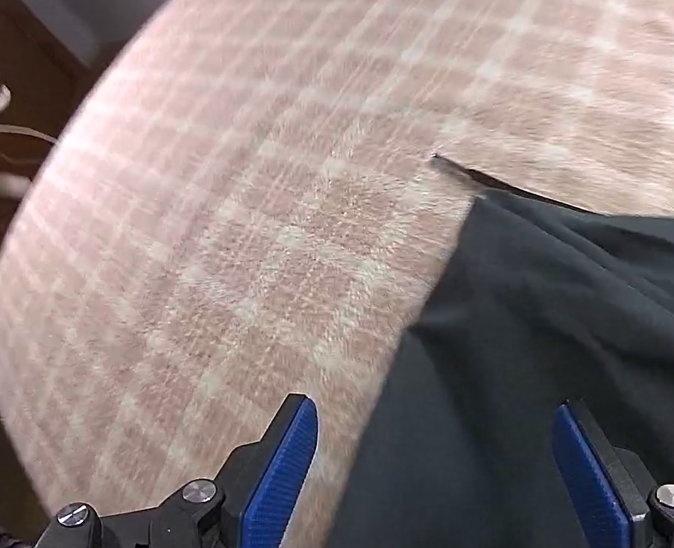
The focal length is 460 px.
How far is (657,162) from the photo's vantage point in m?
0.159

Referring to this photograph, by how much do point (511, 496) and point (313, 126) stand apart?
0.202 m

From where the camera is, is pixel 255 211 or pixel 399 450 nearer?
pixel 399 450

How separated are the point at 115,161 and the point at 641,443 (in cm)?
37.1

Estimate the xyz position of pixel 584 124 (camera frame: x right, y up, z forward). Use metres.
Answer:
(0.109, 0.069, 0.179)

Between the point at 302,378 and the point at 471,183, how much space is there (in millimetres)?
110

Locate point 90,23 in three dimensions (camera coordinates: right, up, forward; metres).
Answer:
(-0.884, 0.826, 1.234)

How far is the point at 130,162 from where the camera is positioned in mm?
313

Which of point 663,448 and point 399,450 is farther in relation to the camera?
point 399,450

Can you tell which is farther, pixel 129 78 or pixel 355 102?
pixel 129 78

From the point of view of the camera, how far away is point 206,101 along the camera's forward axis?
299 millimetres

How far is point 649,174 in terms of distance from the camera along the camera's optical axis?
0.159 m

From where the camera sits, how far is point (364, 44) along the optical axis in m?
0.254

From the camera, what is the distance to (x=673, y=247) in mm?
128

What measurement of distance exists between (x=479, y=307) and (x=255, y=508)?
109mm

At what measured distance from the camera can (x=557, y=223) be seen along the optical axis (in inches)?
6.01

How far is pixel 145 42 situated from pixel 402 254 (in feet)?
1.293

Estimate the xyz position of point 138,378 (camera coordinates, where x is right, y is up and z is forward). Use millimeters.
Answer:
(-111, -55, 231)

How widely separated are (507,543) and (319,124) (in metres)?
0.216

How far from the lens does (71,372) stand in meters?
0.262

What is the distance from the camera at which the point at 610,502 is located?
0.064 m

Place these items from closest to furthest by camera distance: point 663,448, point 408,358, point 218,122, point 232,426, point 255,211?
point 663,448, point 408,358, point 232,426, point 255,211, point 218,122

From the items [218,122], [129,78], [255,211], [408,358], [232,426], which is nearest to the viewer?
[408,358]
